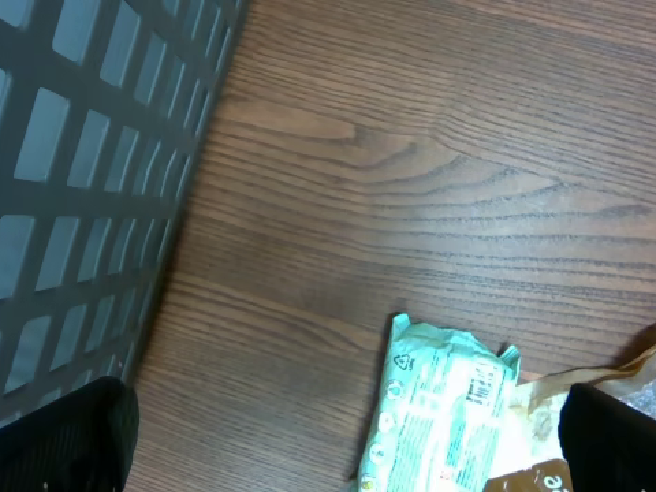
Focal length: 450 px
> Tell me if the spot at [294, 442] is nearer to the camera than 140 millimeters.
no
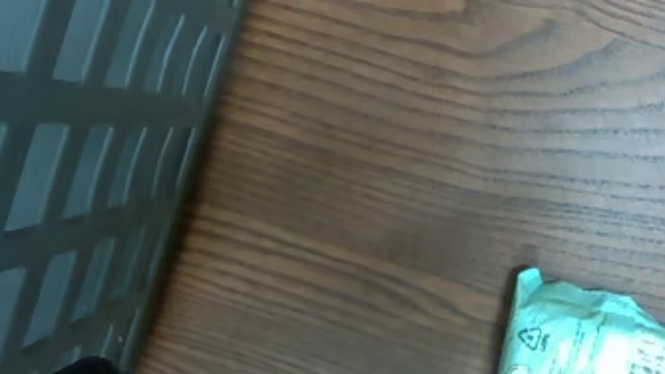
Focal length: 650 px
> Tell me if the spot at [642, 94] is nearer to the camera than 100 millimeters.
no
